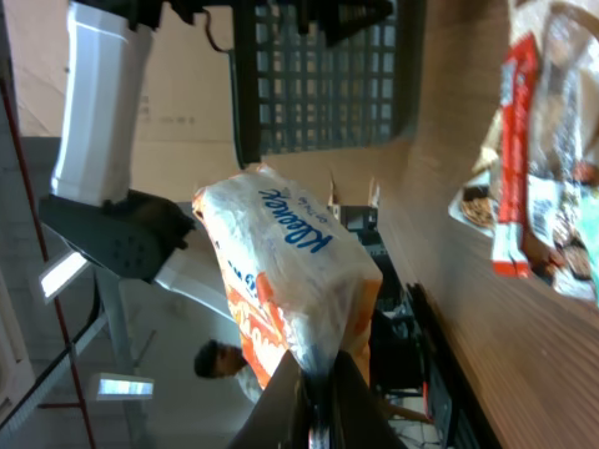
(1) Is the point at (112, 304) less than 200 centimeters from the camera?
Solution: no
(2) distance camera the point at (427, 147)
(Unit: centimetres)
Solution: roughly 58.1 centimeters
(3) Compare the depth of the point at (597, 374) and the point at (171, 206). Which is farther?
Solution: the point at (171, 206)
(4) Say the depth of the point at (28, 50). (Unit: centimetres)
Solution: roughly 99.8 centimeters
(5) what's the real distance the point at (28, 50) to the point at (171, 206)
(Unit: centimetres)
Solution: roughly 83.9 centimeters
(6) What is the distance between the camera and the point at (412, 361) in centimetres?
Solution: roughly 49.0 centimeters
(7) The point at (151, 425) is less than 970 centimeters from camera, true?
Solution: yes
